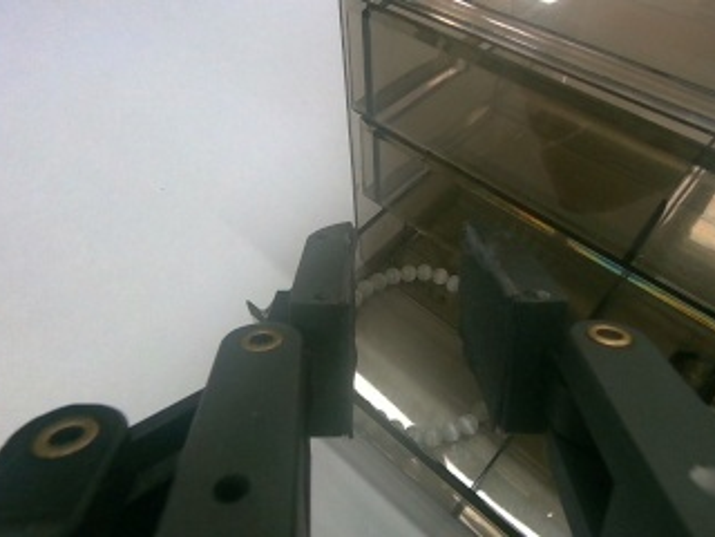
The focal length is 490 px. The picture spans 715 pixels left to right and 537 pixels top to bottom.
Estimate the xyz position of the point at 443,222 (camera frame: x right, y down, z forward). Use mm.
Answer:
(25, -13, 140)

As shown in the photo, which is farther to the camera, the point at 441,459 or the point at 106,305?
the point at 106,305

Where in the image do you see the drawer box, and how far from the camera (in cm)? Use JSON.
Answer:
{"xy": [590, 144], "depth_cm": 9.0}

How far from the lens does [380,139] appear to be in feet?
0.436

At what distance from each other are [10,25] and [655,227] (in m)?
0.388

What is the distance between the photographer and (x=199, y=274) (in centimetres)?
19.3

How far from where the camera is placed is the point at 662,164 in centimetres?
8.2

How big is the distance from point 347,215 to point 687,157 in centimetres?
14.1

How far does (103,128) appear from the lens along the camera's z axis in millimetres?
249

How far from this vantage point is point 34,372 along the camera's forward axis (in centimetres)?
17.2

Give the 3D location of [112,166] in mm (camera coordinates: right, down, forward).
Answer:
(-115, -48, 232)

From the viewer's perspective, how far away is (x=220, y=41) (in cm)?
29.2

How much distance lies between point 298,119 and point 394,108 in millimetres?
134

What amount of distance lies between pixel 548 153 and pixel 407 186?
0.048 meters

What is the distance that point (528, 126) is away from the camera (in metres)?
0.098

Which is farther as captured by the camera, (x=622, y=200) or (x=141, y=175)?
(x=141, y=175)

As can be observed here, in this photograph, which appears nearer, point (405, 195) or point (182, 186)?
point (405, 195)

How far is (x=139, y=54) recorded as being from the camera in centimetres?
28.9
